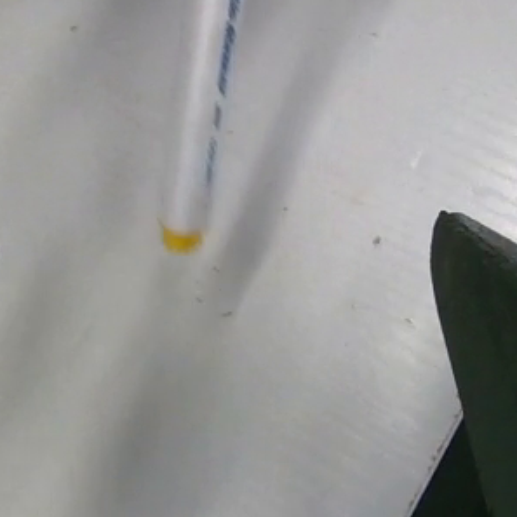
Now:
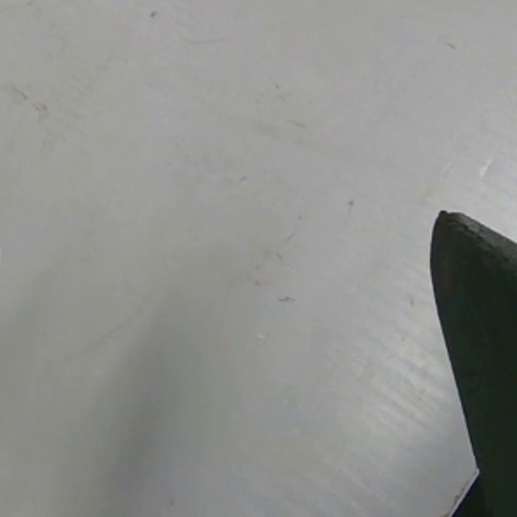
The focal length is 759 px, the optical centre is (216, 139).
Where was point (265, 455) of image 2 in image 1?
[221, 475]
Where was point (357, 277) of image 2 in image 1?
[298, 285]
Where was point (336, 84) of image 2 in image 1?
[262, 85]
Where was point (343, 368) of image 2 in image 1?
[291, 379]
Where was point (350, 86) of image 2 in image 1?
[276, 86]
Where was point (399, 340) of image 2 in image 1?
[344, 346]
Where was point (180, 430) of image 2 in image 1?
[136, 457]
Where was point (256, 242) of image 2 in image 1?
[195, 258]
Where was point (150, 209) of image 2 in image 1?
[87, 233]
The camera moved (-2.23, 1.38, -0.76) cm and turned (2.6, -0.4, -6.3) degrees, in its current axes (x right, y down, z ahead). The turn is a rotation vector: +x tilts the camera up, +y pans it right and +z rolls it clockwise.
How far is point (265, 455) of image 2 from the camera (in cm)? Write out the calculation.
Same point in image 1: (221, 475)
Lens distortion: small
Without the rotation = (221, 475) rotated by (-2.6, 0.4, 6.3) degrees = (187, 516)
Disparity in x = 187 - 265 = -78 px
Pixels from centre = 187 - 216 = -29 px
Depth = (focal length · move right - pixels from centre · move ahead) / disparity = (759 · (-2.23) - (-29) · (-0.76)) / (-78) = (-1692.57 - 22.04) / (-78) = -1714.61 / (-78) = 22.0 cm
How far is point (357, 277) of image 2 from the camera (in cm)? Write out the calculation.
Same point in image 1: (298, 285)
Lens distortion: small
Without the rotation = (298, 285) rotated by (-2.6, 0.4, 6.3) degrees = (286, 330)
Disparity in x = 286 - 357 = -71 px
Pixels from centre = 286 - 216 = 70 px
Depth = (focal length · move right - pixels from centre · move ahead) / disparity = (759 · (-2.23) - 70 · (-0.76)) / (-71) = (-1692.57 - (-53.2)) / (-71) = -1639.37 / (-71) = 23.1 cm
